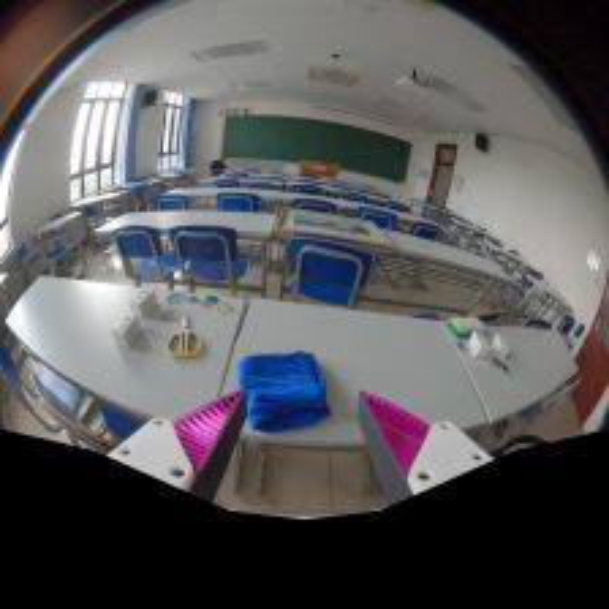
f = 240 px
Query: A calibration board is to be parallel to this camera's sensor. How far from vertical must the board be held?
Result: ~35°
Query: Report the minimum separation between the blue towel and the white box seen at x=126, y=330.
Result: ~28 centimeters
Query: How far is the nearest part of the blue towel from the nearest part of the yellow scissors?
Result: ~11 centimeters
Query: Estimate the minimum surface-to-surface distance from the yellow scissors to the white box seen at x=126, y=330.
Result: ~9 centimeters
